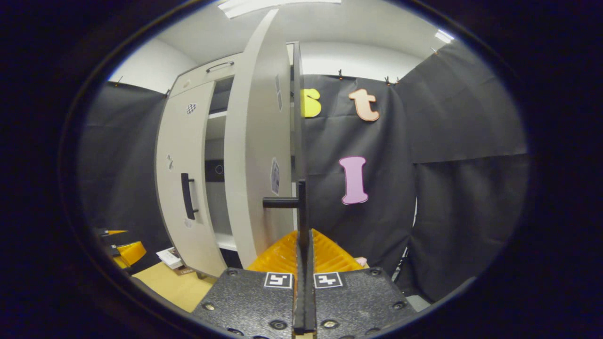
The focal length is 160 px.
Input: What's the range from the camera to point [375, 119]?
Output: 85.1 centimeters.
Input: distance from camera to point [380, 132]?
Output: 84.3 centimeters.
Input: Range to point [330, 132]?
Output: 89.6 centimeters.
